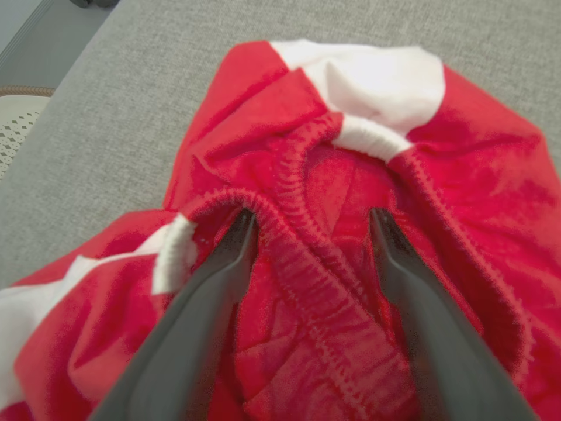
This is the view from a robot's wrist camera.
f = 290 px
Which lies at the greater depth: point [457, 315] or point [479, 56]?
point [479, 56]

If you measured from the camera, would point [554, 301] or point [540, 27] be closer?
point [554, 301]

Tell me how far into the scene point [553, 146] sits, measured from the camera. I need it in centimetres. Just the number.
9.2

